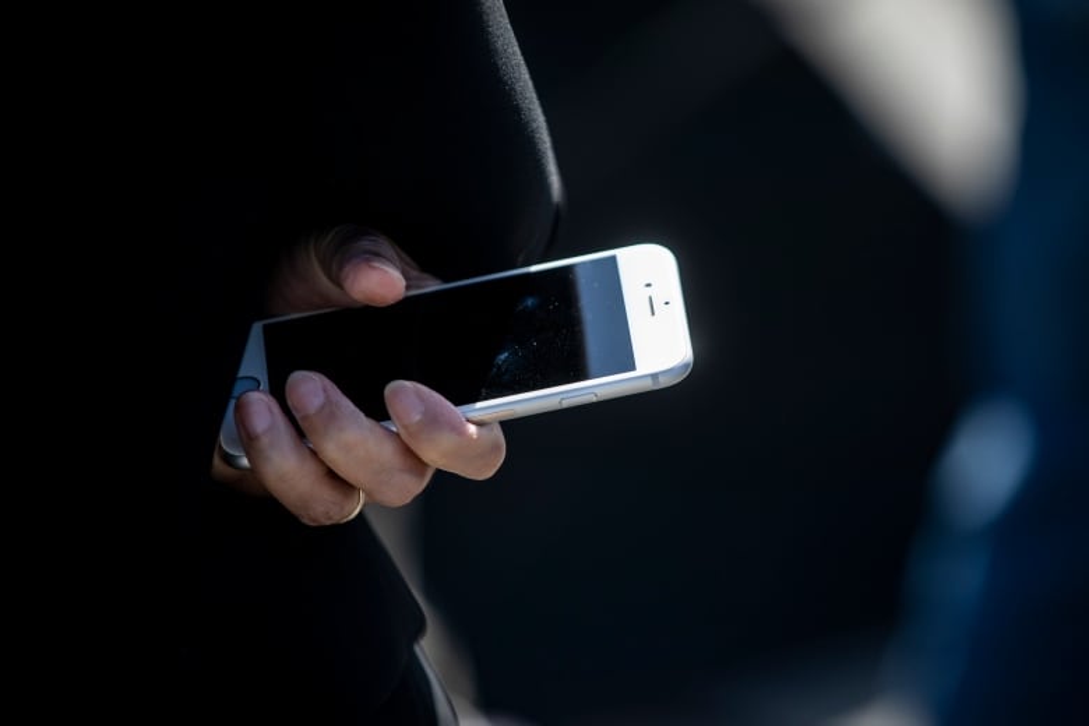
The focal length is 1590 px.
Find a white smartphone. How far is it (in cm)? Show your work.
Location: (492, 339)
Opposite edges: (240, 373), (684, 314)
Apparent span = sqrt((684 - 240)^2 + (373 - 314)^2) = 448 px
Physical span: about 13.0 cm
Depth = focal length * physical span / apparent span = 1590 * 13.0 / 448 = 46.1 cm
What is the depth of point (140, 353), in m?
0.336
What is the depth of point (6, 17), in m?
0.315
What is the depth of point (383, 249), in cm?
44.3
